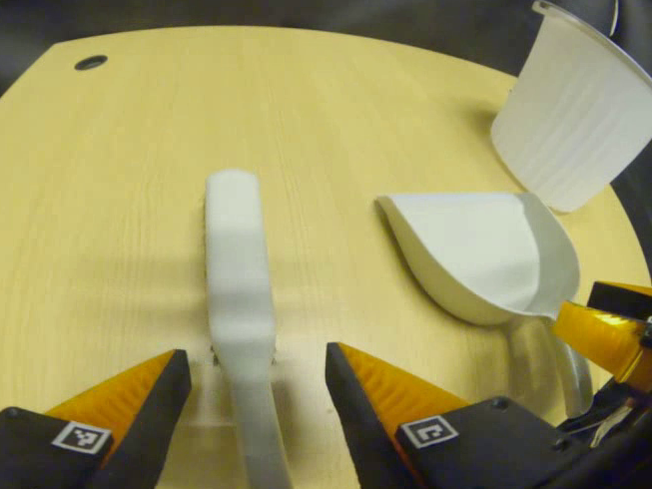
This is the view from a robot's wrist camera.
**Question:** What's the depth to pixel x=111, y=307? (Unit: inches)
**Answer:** 7.1 inches or so.

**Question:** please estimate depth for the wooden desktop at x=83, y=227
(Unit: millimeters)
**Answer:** Close to 202 millimeters.

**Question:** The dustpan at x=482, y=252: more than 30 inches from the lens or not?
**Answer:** no

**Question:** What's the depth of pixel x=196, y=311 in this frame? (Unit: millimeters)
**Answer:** That's 199 millimeters.

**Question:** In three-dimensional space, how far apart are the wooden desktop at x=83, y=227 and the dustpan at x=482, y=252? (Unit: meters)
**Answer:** Just about 0.356 meters.

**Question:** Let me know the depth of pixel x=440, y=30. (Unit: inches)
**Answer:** About 19.9 inches.

